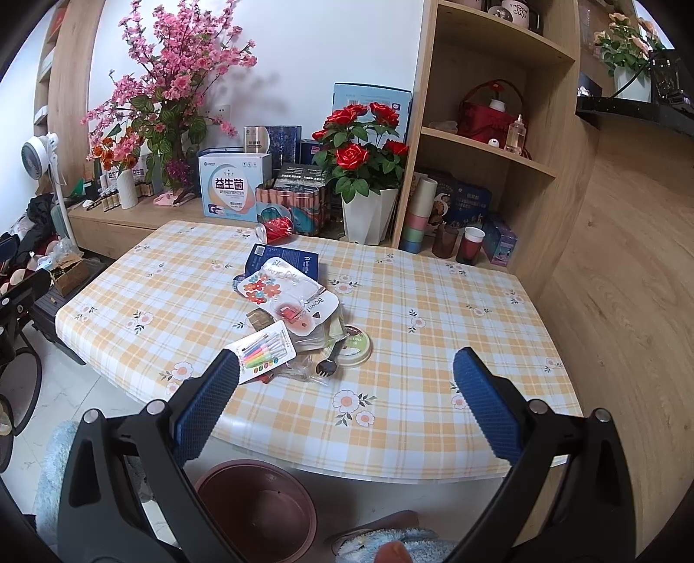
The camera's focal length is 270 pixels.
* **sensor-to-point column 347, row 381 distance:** 39 centimetres
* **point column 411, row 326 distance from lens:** 50 centimetres
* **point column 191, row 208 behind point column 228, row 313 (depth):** 49 centimetres
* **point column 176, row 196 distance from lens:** 101 centimetres
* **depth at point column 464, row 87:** 69 centimetres
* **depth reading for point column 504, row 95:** 63 centimetres
